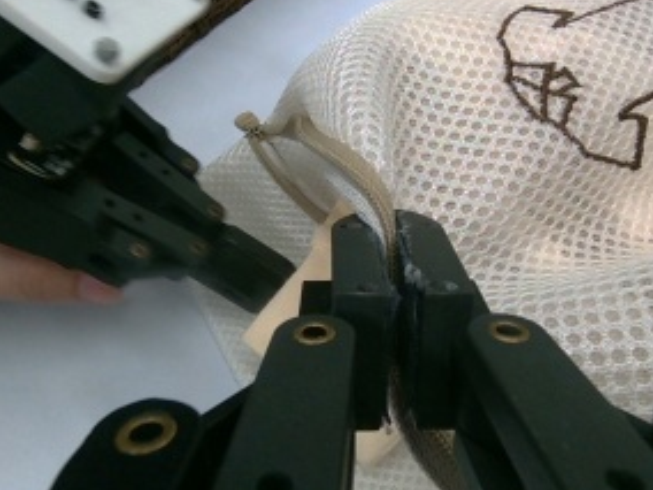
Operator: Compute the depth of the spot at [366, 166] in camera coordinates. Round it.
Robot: 11 cm
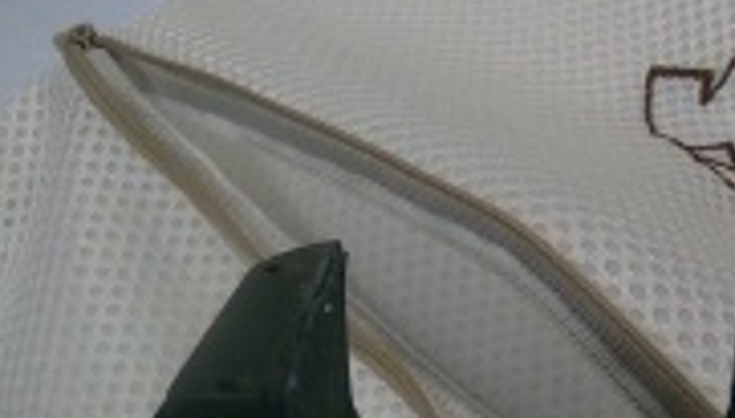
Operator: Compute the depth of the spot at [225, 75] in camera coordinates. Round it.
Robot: 19 cm
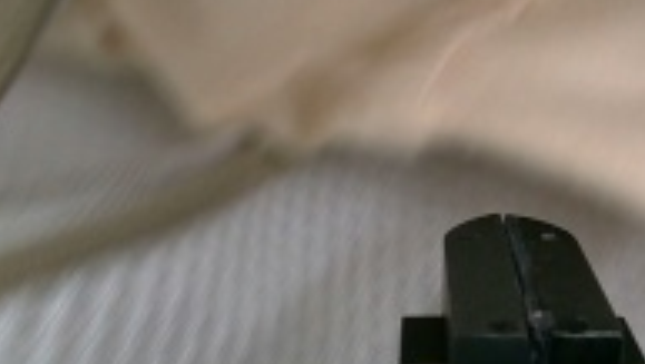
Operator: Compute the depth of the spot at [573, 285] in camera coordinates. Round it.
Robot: 8 cm
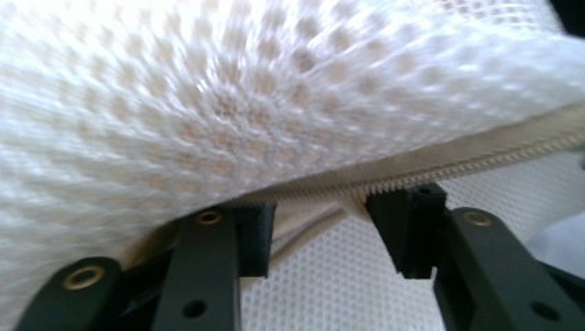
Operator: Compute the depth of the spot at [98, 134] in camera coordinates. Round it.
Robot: 7 cm
